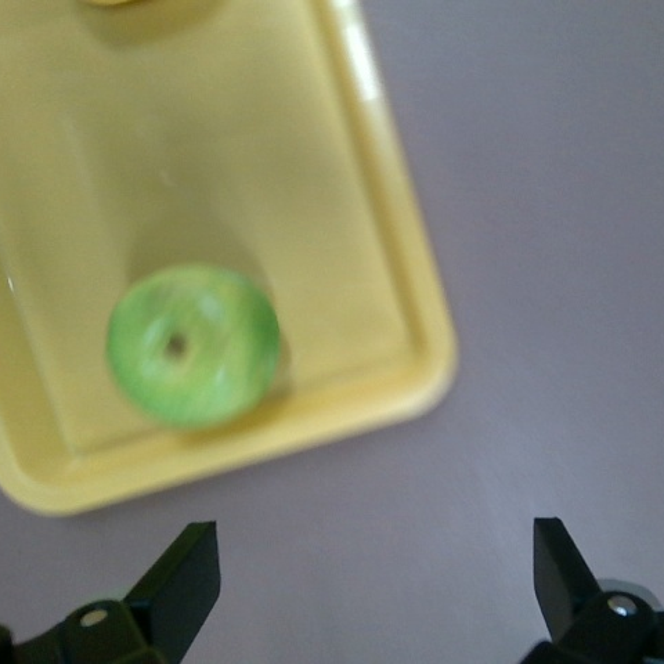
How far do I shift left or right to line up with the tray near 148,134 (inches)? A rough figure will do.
That's 5 in to the left.
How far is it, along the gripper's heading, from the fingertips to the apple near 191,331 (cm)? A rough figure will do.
Approx. 8 cm.
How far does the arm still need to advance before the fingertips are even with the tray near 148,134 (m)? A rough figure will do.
Still 0.16 m.
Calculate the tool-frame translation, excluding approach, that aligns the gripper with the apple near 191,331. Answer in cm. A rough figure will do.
You'd move 9 cm to the left and 5 cm up.
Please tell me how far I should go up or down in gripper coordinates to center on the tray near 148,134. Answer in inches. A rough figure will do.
For the arm to point straight at the tray near 148,134, its up/down shift in the gripper frame is 6 in up.
